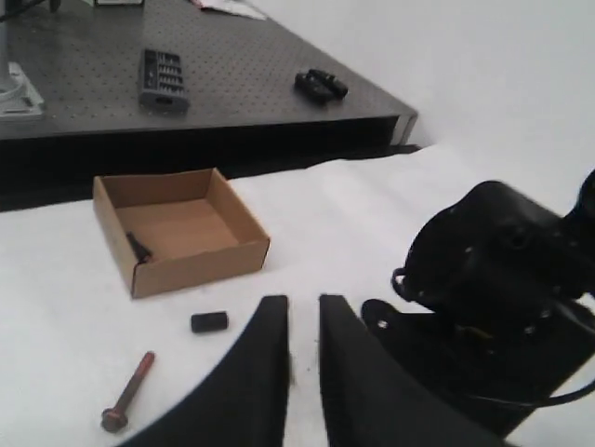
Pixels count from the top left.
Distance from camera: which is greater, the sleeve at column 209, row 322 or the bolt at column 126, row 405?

In this photo, of the sleeve at column 209, row 322 and the bolt at column 126, row 405, the more distant one is the sleeve.

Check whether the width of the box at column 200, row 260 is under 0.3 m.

Yes

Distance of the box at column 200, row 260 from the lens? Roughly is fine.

The z-distance from the camera to the box at column 200, row 260 is 47 cm.

